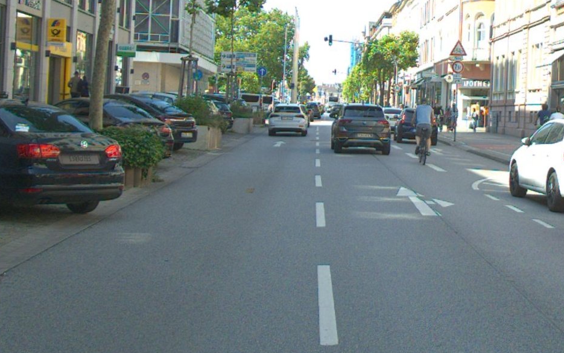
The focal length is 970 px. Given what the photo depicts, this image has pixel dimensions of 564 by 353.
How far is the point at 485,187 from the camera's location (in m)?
19.6

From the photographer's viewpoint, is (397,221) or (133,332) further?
(397,221)

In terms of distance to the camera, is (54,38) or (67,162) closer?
(67,162)

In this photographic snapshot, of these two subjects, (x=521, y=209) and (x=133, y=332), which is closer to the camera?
(x=133, y=332)

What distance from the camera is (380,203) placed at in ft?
50.1

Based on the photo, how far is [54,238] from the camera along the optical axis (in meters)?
11.7

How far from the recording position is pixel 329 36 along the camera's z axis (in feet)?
256

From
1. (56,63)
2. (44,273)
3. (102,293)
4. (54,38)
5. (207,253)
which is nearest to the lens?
(102,293)

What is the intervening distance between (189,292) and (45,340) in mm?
1736

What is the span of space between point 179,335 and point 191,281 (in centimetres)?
194

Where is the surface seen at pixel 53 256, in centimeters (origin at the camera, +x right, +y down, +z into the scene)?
(-226, 75, 1021)

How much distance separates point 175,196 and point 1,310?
9102mm

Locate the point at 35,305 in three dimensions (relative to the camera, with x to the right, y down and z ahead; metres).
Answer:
(-1.85, 0.92, 7.76)

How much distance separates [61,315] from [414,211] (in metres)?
7.58

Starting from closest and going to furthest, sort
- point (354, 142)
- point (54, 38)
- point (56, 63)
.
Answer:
point (354, 142) → point (54, 38) → point (56, 63)

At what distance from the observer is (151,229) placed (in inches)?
478

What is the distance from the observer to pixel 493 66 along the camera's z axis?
62.2m

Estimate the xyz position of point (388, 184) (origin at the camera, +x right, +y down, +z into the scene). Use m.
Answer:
(2.06, 0.15, 18.96)

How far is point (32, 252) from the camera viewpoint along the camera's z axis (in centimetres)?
1047

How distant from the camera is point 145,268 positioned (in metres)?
9.39

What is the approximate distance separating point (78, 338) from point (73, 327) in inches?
8.9

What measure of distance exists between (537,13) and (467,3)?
89.2 ft

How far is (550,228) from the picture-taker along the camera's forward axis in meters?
12.6
